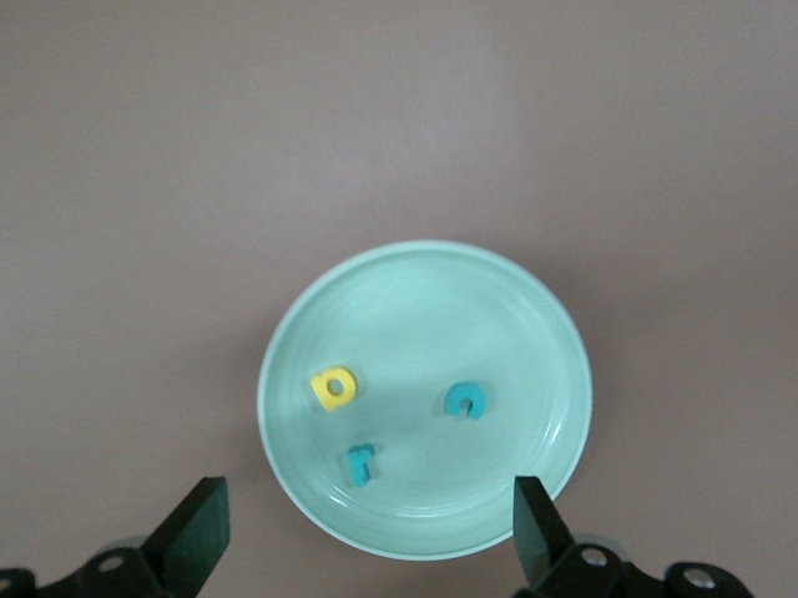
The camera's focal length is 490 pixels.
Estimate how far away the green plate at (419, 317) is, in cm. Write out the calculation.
True size ≈ 19.6 cm
Opposite edges: (258, 400), (591, 400)
Size in pixels = 591 - 258 = 333 px
Depth = focal length × true size / size in pixels = 490 × 19.6 / 333 = 28.8 cm
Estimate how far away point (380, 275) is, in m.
0.287
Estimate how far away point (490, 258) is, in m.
0.274
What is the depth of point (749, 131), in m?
0.295
